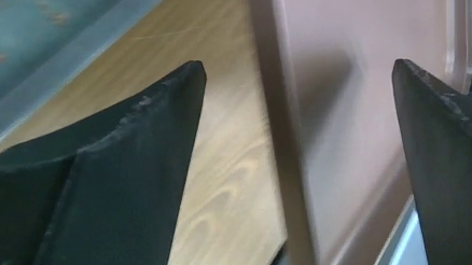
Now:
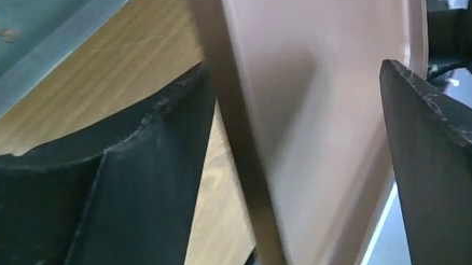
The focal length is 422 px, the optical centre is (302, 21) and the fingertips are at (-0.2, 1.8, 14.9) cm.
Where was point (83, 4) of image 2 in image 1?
out of view
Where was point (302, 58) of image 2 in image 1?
[339, 57]
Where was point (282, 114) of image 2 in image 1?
[316, 110]
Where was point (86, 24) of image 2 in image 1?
[132, 11]
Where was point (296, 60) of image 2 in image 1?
[334, 59]
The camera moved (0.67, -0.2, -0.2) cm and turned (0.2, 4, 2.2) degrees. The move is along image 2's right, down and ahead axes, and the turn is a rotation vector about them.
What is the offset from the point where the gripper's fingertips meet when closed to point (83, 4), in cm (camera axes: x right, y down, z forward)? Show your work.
Match in image 1: out of view, so can't triangulate
Depth ≈ 24.8 cm
Right of the camera = (x − centre x) × depth ÷ focal length = (83 − 302) × 24.8 ÷ 422 = -12.9 cm
Down from the camera = (y − centre y) × depth ÷ focal length = (4 − 21) × 24.8 ÷ 422 = -1.0 cm
Offset = (right, down, depth) − fingertips = (-12.9, -1.0, 24.8) − (-0.2, 1.8, 14.9) = (-12.7, -2.8, 9.9) cm
Between the fingers? no
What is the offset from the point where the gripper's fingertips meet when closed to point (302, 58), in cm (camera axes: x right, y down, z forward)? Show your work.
Match in image 1: (339, 57)
Lens distortion: small
Corrected for the turn = (339, 57) rotated by (-0.2, -4, -2.2) degrees = (311, 57)
Shift in x = 311 − 302 = 9 px, too small to triangulate
Depth ≈ 14.1 cm
Right of the camera = (x − centre x) × depth ÷ focal length = (302 − 302) × 14.1 ÷ 422 = 0.0 cm
Down from the camera = (y − centre y) × depth ÷ focal length = (58 − 21) × 14.1 ÷ 422 = 1.2 cm
Offset = (right, down, depth) − fingertips = (0.0, 1.2, 14.1) − (-0.2, 1.8, 14.9) = (0.2, -0.6, -0.8) cm
Between the fingers? yes
